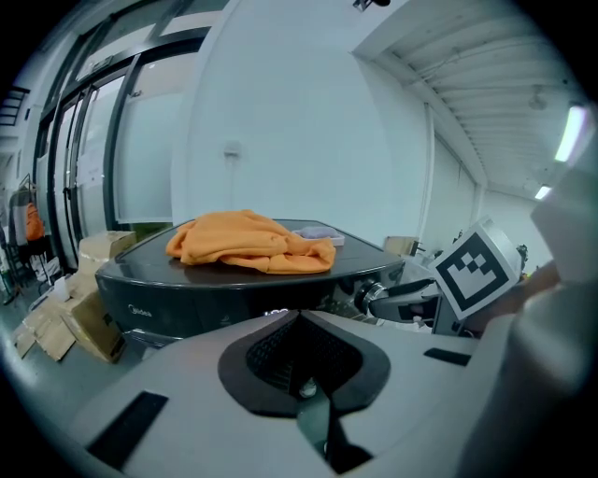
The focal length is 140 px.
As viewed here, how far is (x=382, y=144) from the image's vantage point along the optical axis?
0.94 m

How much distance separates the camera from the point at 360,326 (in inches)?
3.05

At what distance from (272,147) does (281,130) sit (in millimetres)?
129

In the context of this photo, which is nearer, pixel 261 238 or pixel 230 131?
pixel 261 238

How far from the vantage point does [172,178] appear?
642 mm

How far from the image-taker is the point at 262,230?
247mm

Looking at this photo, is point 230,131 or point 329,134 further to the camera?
point 329,134

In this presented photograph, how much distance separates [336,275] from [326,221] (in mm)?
857

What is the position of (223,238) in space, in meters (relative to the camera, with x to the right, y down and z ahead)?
(-0.095, -0.003, 0.168)

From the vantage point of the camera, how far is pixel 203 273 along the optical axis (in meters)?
0.16

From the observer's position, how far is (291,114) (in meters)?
0.72

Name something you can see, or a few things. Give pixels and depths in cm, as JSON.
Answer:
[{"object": "dial", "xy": [373, 296], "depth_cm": 21.6}]

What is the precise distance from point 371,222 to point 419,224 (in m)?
0.80

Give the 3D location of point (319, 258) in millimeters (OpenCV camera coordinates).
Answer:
(32, 26, 212)

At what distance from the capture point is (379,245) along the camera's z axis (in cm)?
123.4

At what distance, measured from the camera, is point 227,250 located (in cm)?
15.8

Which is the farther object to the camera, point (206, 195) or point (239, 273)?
point (206, 195)

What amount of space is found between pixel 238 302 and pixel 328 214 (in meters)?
0.93
